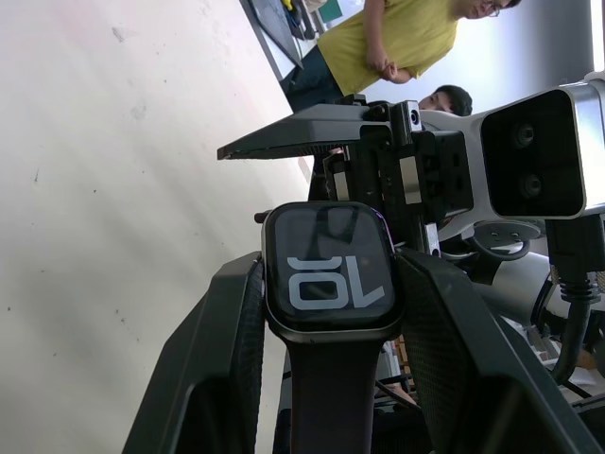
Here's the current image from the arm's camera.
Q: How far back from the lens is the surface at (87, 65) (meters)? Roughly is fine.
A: I'd estimate 0.20 meters.
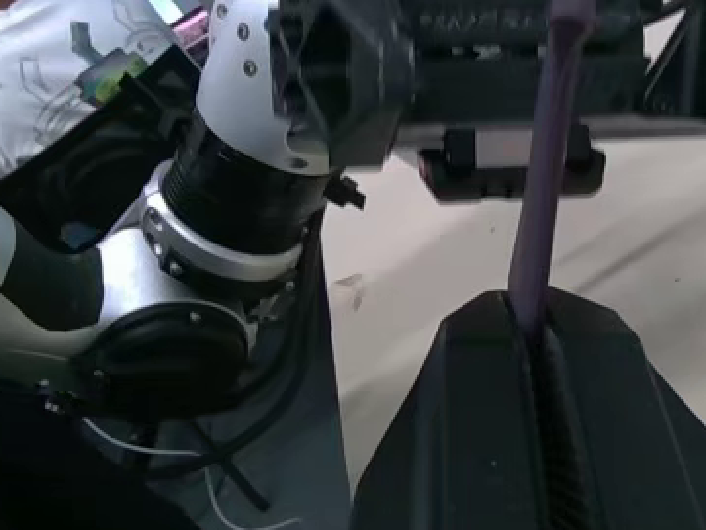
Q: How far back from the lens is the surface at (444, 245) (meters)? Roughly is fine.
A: I'd estimate 0.42 meters.
